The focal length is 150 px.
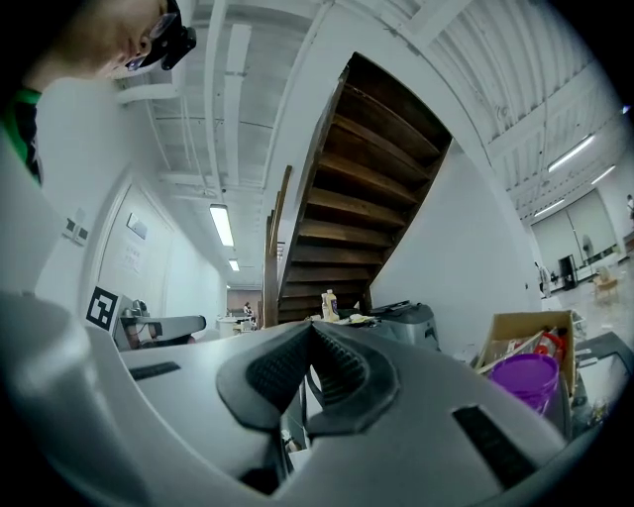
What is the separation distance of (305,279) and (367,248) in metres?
0.82

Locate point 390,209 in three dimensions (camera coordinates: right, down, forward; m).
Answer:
(0.821, -0.443, 1.482)

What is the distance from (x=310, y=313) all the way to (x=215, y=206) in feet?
6.24

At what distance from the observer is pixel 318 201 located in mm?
1106

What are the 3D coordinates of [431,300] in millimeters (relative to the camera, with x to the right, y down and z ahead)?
(1186, 508, 1256)

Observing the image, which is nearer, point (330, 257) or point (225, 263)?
point (330, 257)

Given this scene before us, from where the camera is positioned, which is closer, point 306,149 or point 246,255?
point 306,149

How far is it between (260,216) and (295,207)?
1391 millimetres

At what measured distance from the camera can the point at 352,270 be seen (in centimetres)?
190.5

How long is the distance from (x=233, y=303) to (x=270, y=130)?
222.86 inches

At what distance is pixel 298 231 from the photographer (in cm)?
118.8

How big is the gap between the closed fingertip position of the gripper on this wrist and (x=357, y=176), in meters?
1.18

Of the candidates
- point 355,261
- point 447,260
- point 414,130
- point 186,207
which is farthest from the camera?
point 186,207

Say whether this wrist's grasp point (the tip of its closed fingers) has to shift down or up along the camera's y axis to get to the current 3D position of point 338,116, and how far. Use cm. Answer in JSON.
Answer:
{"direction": "up", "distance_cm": 97.7}

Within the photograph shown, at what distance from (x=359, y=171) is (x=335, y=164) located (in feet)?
0.73

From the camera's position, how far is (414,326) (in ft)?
3.13

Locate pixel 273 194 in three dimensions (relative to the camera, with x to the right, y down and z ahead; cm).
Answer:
(-45.4, -62.9, 159.5)

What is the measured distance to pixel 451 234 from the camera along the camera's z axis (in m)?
1.13

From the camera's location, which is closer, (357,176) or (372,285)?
(357,176)

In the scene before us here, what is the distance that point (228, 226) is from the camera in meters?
1.96

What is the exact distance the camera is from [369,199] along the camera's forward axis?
4.375 feet

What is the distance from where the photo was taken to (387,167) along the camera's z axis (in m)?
1.14

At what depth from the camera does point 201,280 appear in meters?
2.72

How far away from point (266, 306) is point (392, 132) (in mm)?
2115

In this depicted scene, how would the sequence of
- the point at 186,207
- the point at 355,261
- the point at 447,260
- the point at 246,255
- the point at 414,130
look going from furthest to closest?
the point at 246,255, the point at 186,207, the point at 355,261, the point at 447,260, the point at 414,130

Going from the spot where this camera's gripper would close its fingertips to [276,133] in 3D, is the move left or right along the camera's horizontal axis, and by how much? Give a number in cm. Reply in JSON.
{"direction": "left", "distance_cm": 26.9}

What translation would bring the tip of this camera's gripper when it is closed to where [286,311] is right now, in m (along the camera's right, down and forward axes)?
(-0.373, 0.787, 1.859)
